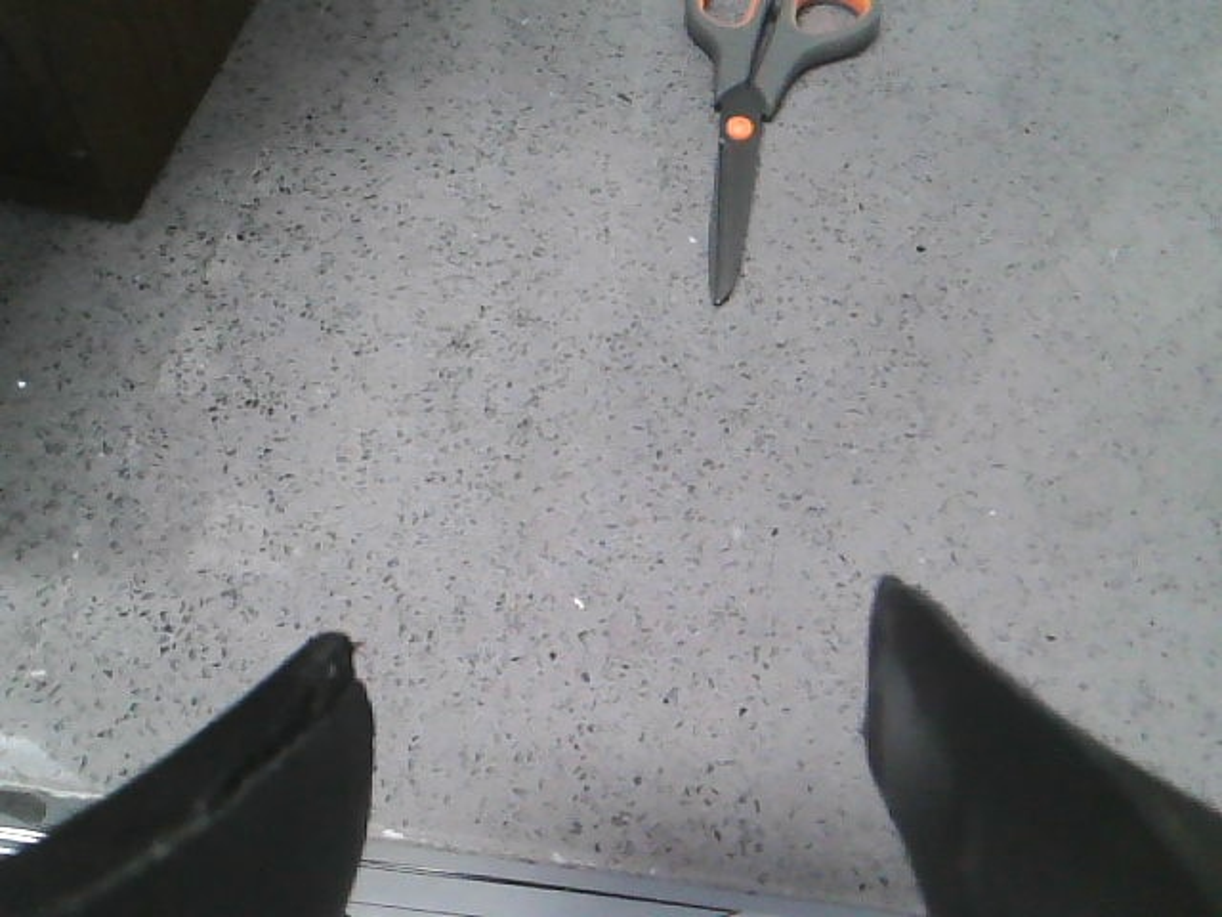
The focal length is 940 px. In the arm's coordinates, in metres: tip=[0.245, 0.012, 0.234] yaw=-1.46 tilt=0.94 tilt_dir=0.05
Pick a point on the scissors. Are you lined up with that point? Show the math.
Scissors: at (760, 52)
Going straight down, the gripper lands at: (585, 870)
Error right in the image ~ 0.069 m
Error up in the image ~ 0.296 m
Image right, in the arm's axes = (cos(yaw), sin(yaw)) = (cos(-1.46), sin(-1.46)) = (0.111, -0.994)
Image up, in the arm's axes = (-sin(yaw), cos(yaw)) = (0.994, 0.111)
Move = error right * image right + error up * image up = 0.069 * (0.111, -0.994) + 0.296 * (0.994, 0.111) = (0.302, -0.036) m
New position = tip + move = (0.245, 0.012) + (0.302, -0.036) = (0.547, -0.024) m
Length of the move = sqrt(0.302**2 + (-0.036)**2) = 0.304 m
Lined up (within 0.02 m)? 0.304 >= 0.02, so no
